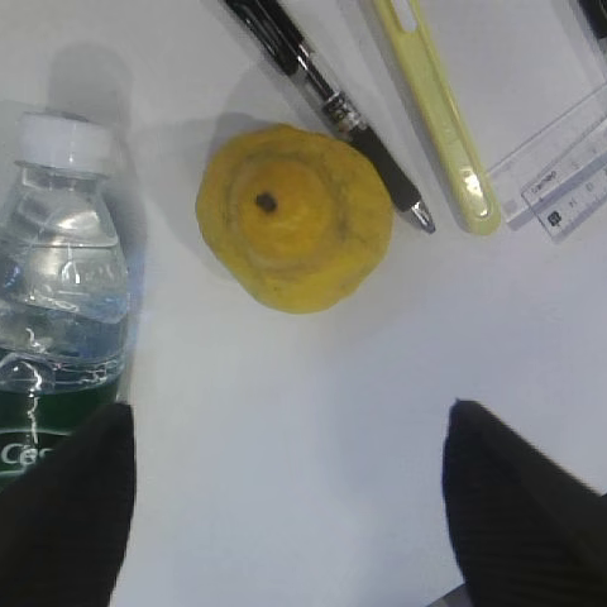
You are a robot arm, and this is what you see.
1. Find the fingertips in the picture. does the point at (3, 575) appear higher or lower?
The point at (3, 575) is lower in the picture.
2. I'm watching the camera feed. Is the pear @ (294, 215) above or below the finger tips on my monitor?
In the photo, the pear @ (294, 215) is above the finger tips.
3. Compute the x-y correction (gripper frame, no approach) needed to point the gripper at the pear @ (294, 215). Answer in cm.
The gripper should go 0.2 cm to the right and 2.6 cm up.
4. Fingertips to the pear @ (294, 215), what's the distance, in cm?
It's 8.1 cm.
